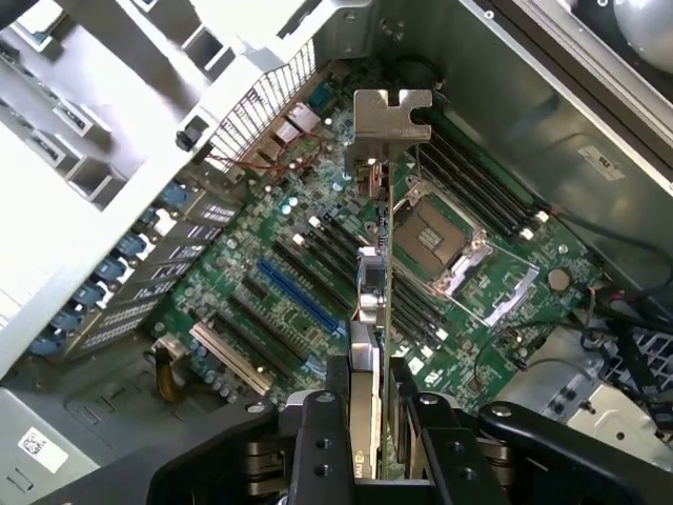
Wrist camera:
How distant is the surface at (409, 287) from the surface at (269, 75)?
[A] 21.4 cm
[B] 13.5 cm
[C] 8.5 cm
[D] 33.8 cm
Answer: A
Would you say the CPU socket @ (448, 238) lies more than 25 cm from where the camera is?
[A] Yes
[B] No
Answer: A
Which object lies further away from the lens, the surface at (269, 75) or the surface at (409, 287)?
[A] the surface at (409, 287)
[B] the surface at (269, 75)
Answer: A
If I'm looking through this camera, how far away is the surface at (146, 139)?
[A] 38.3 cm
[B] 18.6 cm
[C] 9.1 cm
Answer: A
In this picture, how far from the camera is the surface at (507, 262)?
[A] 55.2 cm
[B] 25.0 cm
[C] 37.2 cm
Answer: C
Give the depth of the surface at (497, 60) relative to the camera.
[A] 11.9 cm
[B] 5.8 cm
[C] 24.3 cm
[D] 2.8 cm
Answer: C
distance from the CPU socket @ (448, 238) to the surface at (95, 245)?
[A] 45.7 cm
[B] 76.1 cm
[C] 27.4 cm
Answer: C
